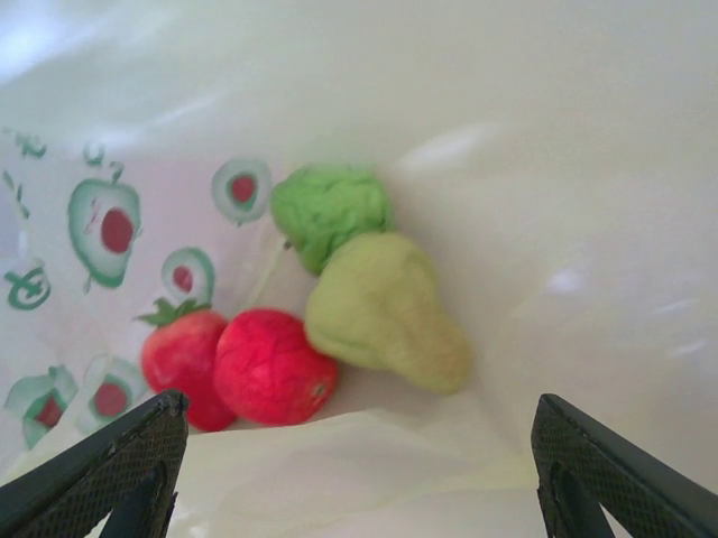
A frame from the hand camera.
Prompt: Which one is less deep in the scene, the point at (44,480) or the yellow-green pear at (387,314)?
(1) the yellow-green pear at (387,314)
(2) the point at (44,480)
Response: (2) the point at (44,480)

Prompt: Which one is less deep in the scene, the point at (573,187) or the point at (666,288)?
(1) the point at (666,288)
(2) the point at (573,187)
Response: (1) the point at (666,288)

Prompt: Which one is less deep in the scene, the point at (288,470) or the point at (349,317)?
(1) the point at (349,317)
(2) the point at (288,470)
Response: (1) the point at (349,317)

Prompt: Taking depth into account, what's the distance between the yellow-green pear at (387,314) and the point at (573,187)?
(1) 6.3 centimeters
(2) 13.5 centimeters
Response: (2) 13.5 centimeters

Prompt: Checking: how far is the point at (320,522) from my camera right now?
(1) 16.0 centimeters
(2) 22.8 centimeters
Response: (2) 22.8 centimeters

